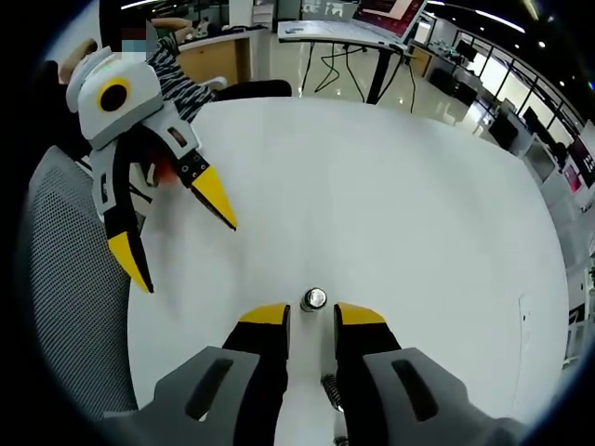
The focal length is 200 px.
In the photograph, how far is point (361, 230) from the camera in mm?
209

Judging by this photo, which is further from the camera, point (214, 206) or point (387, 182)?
point (387, 182)

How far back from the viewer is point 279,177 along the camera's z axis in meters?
0.24

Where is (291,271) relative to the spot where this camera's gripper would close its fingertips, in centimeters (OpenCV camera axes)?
(-1.7, -1.2, 5.7)

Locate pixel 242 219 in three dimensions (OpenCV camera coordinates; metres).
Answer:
(-0.068, 0.000, 0.207)

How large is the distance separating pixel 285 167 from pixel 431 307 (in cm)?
24.4

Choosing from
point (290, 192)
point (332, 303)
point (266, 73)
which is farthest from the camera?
point (266, 73)

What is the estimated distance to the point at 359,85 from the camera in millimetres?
2048

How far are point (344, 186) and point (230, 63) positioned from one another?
1.88 metres

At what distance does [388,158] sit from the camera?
273mm

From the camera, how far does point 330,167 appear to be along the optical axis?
0.25m

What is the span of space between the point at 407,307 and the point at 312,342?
0.334 feet

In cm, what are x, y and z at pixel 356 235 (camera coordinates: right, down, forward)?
(5.5, 1.7, 20.6)

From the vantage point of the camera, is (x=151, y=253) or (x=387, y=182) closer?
(x=151, y=253)

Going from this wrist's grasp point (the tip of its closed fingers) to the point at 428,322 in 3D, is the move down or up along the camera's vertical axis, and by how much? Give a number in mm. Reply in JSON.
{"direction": "down", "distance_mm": 48}

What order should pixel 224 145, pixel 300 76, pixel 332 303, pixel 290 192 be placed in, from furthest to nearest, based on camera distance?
pixel 300 76 > pixel 224 145 > pixel 290 192 > pixel 332 303

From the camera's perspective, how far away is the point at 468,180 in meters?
0.28

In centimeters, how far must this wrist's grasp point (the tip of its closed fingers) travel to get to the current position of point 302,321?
4.5

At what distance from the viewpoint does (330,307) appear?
6.59 inches

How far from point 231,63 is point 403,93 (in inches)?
90.97

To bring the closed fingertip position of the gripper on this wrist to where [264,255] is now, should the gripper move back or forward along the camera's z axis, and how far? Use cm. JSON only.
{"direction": "forward", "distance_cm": 6.3}

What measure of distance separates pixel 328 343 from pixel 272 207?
5.96 inches

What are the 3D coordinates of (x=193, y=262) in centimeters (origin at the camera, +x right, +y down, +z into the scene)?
(-11.5, 4.4, 17.8)

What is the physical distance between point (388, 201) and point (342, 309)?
175 mm

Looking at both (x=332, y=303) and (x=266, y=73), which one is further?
(x=266, y=73)

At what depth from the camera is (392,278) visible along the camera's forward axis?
0.603ft

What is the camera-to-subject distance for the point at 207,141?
0.27 m
